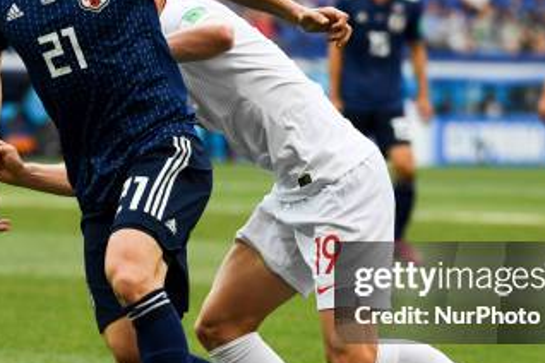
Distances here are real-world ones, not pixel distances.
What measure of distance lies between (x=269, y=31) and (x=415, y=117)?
2.99 meters

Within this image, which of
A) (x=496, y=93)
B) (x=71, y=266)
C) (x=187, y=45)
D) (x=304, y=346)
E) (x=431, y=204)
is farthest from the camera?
(x=496, y=93)

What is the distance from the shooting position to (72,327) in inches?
879

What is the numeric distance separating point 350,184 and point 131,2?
1.15m

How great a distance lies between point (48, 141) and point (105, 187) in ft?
166

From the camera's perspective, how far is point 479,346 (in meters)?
21.2

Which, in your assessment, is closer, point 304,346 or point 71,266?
point 304,346

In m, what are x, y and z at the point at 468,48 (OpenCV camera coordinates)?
(3.83, -2.60, 70.41)

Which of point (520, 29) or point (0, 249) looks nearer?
point (0, 249)

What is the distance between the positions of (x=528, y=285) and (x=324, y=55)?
177ft

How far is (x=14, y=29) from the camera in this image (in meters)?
11.7

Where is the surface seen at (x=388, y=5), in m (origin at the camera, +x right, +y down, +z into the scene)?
(0.94, -1.43, 29.38)

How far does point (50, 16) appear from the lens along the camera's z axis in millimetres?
11595

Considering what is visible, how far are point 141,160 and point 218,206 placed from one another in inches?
1237

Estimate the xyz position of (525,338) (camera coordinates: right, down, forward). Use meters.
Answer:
(0.83, 0.52, 11.89)

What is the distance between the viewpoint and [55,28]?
1160 centimetres

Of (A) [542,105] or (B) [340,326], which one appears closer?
(B) [340,326]

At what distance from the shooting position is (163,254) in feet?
38.3

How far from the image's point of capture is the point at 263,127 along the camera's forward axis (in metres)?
12.6

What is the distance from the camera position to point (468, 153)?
6716cm

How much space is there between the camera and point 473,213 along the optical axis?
131 ft

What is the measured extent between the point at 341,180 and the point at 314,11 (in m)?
0.77

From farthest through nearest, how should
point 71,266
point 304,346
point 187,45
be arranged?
point 71,266 → point 304,346 → point 187,45
